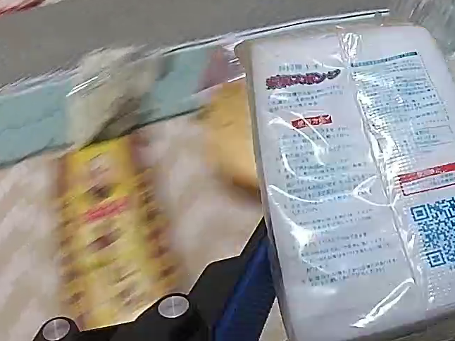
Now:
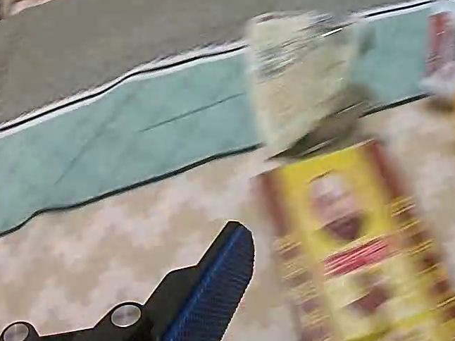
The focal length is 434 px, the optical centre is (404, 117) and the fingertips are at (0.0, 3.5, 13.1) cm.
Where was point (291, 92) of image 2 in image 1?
[96, 103]
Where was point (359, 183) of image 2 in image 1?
[117, 161]
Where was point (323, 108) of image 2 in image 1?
[108, 112]
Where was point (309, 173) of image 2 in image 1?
[88, 155]
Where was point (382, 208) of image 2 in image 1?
[126, 179]
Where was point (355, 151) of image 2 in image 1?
[121, 140]
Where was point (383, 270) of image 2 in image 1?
[117, 220]
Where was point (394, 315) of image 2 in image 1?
[117, 250]
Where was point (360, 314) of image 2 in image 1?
[95, 249]
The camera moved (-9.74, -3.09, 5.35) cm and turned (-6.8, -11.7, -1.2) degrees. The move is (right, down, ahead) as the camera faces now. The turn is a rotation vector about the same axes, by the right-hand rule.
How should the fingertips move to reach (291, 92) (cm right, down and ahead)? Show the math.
Match in image 1: (96, 103)
Lens distortion: too large to triangulate
Depth ~ 22.3 cm
Right of the camera ~ -6.0 cm
Down from the camera ~ -1.3 cm
Offset = (right, down, depth) - fingertips = (-6.0, -1.3, 22.3) - (0.0, 3.5, 13.1) = (-6.0, -4.8, 9.2) cm
Between the fingers? no
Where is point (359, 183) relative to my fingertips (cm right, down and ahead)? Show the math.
Match in image 1: (117, 161)
Lens distortion: too large to triangulate
Depth ~ 17.8 cm
Right of the camera = (x - centre x) * depth / focal length = (359 - 404) * 17.8 / 434 = -1.8 cm
Down from the camera = (y - centre y) * depth / focal length = (183 - 117) * 17.8 / 434 = 2.7 cm
Offset = (right, down, depth) - fingertips = (-1.8, 2.7, 17.8) - (0.0, 3.5, 13.1) = (-1.8, -0.8, 4.7) cm
Between the fingers? no
